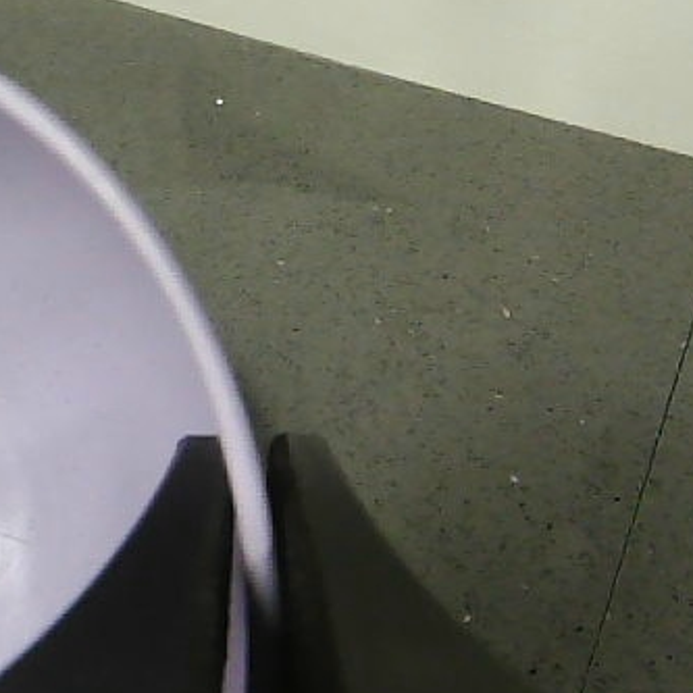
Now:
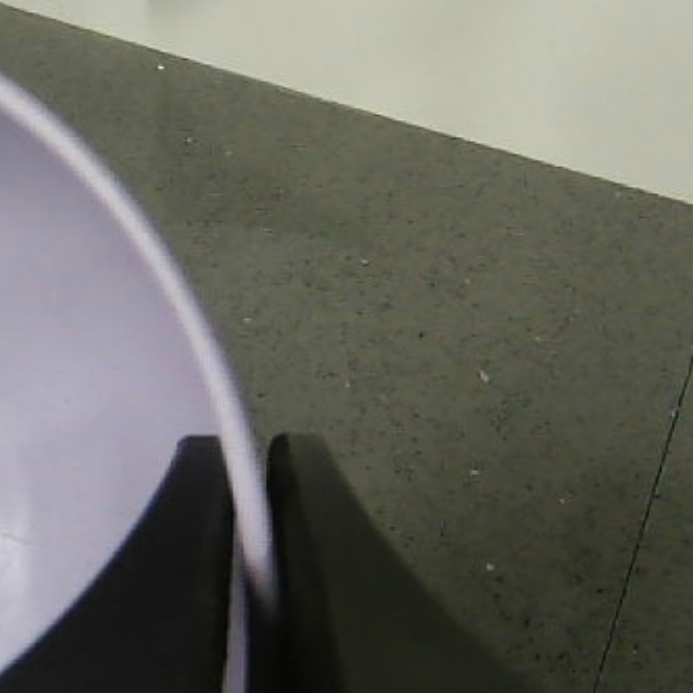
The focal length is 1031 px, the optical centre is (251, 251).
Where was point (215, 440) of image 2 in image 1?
on the gripper
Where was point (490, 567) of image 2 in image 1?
[514, 479]
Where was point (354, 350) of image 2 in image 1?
[383, 290]
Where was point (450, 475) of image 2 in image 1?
[475, 399]
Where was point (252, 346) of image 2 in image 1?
[286, 286]
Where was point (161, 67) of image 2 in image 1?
[189, 35]
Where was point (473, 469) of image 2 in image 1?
[497, 393]
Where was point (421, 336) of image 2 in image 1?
[445, 276]
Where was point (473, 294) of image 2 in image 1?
[493, 239]
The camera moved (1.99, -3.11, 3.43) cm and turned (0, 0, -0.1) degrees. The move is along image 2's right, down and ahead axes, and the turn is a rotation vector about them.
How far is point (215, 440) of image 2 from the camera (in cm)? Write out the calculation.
Match in image 1: it moves with the camera, so can't triangulate
Estimated depth ≈ 11.4 cm
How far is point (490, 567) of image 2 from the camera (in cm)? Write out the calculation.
Match in image 1: (514, 479)
Lens distortion: small
With the camera's turn undone = (514, 479) rotated by (0, 0, 0.1) degrees = (514, 479)
Parallax in y = 479 − 567 = -88 px
Pixels from centre = 479 − 251 = 228 px
Depth = (focal length × move down − pixels from centre × move ahead) ÷ parallax = (1031 × (-3.11) − 228 × 3.43) ÷ (-88) = (-3206.41 − 782.04) ÷ (-88) = -3988.45 ÷ (-88) = 45.3 cm
